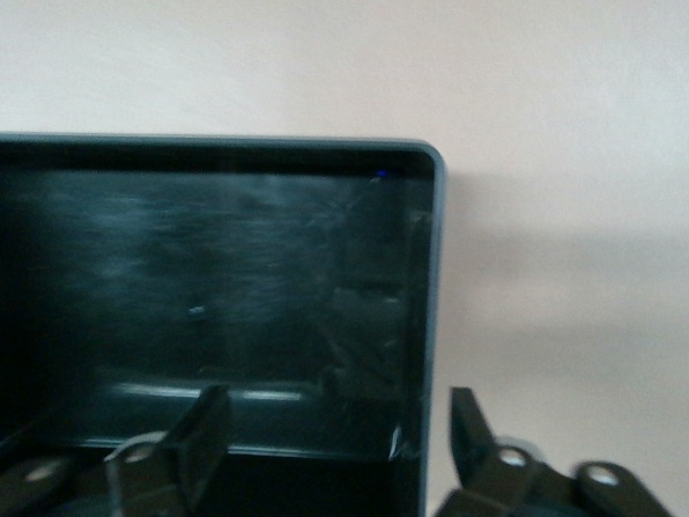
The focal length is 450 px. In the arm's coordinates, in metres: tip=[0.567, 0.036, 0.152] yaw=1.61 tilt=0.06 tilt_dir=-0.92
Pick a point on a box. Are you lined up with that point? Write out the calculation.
Box: pixel (173, 267)
Spot straight below the gripper: (365, 295)
Gap right in the picture ≈ -0.135 m
Gap up in the picture ≈ 0.019 m
Picture right, in the arm's axes = (cos(yaw), sin(yaw)) = (cos(1.61), sin(1.61)) = (-0.039, 0.999)
Picture up, in the arm's axes = (-sin(yaw), cos(yaw)) = (-0.999, -0.039)
Move = gap right · picture right + gap up · picture up = -0.135 · (-0.039, 0.999) + 0.019 · (-0.999, -0.039) = (-0.014, -0.136) m
Target = tip + move = (0.567, 0.036) + (-0.014, -0.136) = (0.553, -0.100) m
Distance to move = √((-0.014)² + (-0.136)²) = 0.137 m
Lined up (within 0.02 m)? 0.137 ≥ 0.02, so no
